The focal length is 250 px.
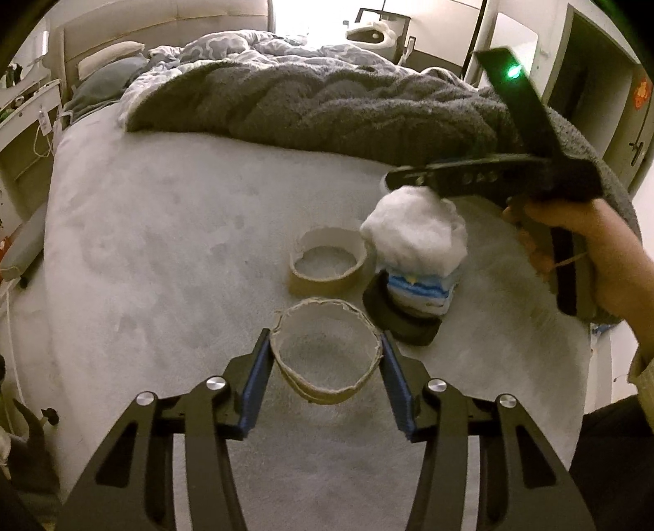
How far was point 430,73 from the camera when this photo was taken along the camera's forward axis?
0.537 meters

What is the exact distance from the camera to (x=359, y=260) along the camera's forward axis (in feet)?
0.503

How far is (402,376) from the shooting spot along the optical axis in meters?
0.080

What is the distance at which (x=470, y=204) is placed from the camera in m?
0.246

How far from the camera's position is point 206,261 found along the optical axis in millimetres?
160

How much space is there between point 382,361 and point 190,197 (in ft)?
0.672

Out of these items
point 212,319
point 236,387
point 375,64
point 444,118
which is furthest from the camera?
point 375,64

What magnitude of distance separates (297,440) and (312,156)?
0.257m

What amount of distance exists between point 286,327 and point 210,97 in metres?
0.317

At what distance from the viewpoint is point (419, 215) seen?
0.469 ft

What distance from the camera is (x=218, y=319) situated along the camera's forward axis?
136mm

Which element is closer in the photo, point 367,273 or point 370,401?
point 370,401

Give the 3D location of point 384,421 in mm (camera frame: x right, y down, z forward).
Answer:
(30, 80, 111)

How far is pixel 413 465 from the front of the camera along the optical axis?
0.095 meters

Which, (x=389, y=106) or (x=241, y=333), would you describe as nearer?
(x=241, y=333)

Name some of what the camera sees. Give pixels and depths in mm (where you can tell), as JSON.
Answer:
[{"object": "blue-and-white packet", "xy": [422, 293], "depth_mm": 146}, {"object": "black lid", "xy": [404, 324], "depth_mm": 144}, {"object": "torn cardboard tape ring", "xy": [325, 357]}, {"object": "crumpled white wrapper", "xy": [416, 237], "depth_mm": 137}, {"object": "bed", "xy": [163, 246], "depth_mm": 163}]

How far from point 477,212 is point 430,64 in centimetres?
189.9

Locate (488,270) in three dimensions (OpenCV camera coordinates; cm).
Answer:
(14.1, 0.3, 19.0)
